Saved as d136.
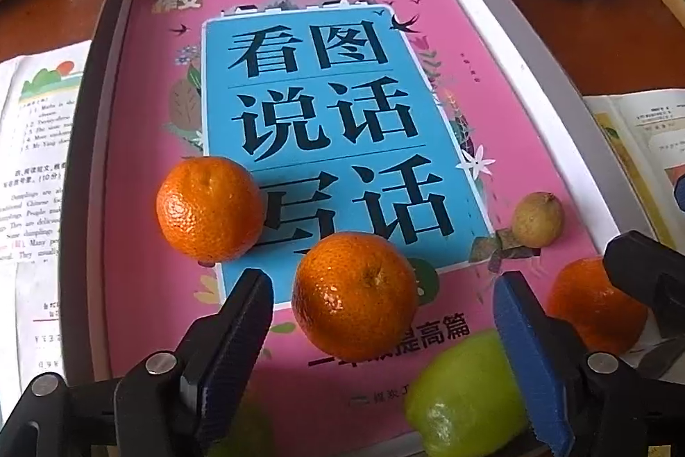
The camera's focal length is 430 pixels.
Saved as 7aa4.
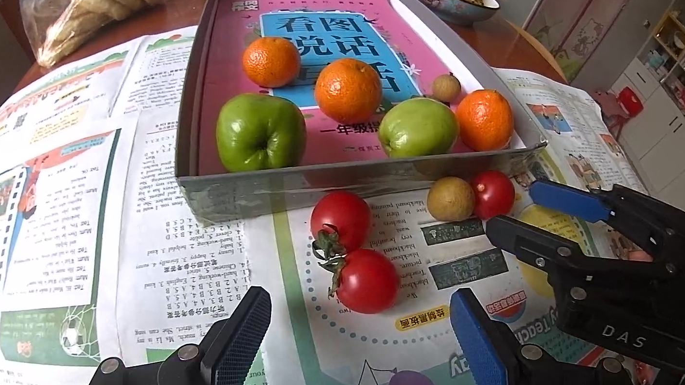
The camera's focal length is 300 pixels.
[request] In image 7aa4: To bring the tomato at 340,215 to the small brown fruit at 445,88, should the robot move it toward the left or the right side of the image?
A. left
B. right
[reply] B
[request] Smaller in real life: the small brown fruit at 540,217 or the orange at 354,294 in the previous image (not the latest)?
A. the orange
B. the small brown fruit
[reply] B
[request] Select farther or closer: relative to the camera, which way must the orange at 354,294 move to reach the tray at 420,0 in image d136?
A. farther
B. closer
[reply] A
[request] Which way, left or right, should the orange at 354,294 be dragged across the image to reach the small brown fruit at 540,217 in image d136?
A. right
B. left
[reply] A
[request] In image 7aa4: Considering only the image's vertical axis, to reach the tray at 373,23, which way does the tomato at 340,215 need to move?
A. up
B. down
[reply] A
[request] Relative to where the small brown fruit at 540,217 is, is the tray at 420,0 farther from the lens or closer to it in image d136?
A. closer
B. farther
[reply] B
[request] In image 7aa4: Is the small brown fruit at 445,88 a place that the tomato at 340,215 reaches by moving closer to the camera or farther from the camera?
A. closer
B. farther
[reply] B
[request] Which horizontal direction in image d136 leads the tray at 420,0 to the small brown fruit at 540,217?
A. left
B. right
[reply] B
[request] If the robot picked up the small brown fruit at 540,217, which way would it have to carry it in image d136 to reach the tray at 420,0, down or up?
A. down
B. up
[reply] B
